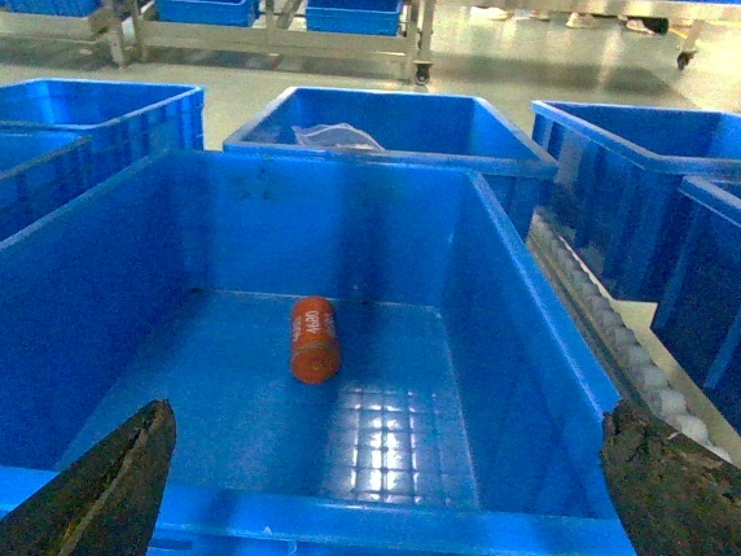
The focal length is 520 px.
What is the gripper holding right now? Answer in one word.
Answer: Nothing
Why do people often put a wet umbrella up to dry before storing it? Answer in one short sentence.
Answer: Drying it first helps prevent mold and bad smells.
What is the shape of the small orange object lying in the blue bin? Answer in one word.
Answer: Cylindrical
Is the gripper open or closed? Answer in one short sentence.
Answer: The gripper is open.
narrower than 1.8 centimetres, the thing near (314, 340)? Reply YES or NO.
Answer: NO.
